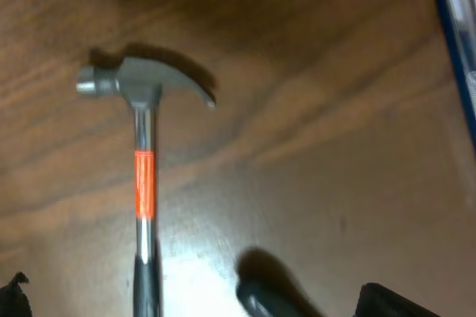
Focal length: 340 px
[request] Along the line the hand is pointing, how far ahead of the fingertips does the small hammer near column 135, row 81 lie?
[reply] 3.9 inches.
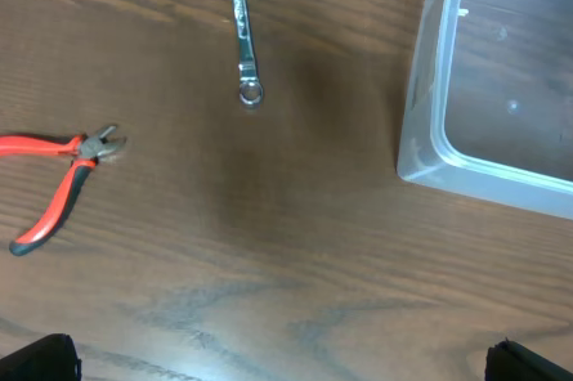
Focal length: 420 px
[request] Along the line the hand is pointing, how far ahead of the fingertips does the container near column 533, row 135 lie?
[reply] 9.9 inches.
